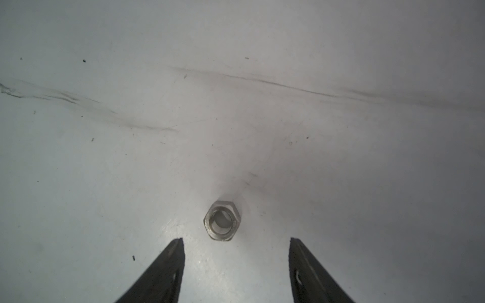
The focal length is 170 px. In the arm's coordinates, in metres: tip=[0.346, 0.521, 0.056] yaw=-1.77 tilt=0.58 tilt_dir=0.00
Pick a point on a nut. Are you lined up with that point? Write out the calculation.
Nut: pixel (223, 217)
Going straight down, the gripper lands at: (245, 229)
Offset right in the image ≈ -0.016 m
Offset up in the image ≈ 0.009 m
Image right, in the arm's axes = (cos(yaw), sin(yaw)) = (cos(-1.77), sin(-1.77)) = (-0.198, -0.980)
Image up, in the arm's axes = (-sin(yaw), cos(yaw)) = (0.980, -0.198)
Move = offset right × image right + offset up × image up = -0.016 × (-0.198, -0.980) + 0.009 × (0.980, -0.198) = (0.012, 0.014) m
Target = tip + move = (0.346, 0.521) + (0.012, 0.014) = (0.358, 0.535) m
Distance to move = √(0.012² + 0.014²) = 0.018 m
Lined up (within 0.02 m)? 0.018 < 0.02, so yes
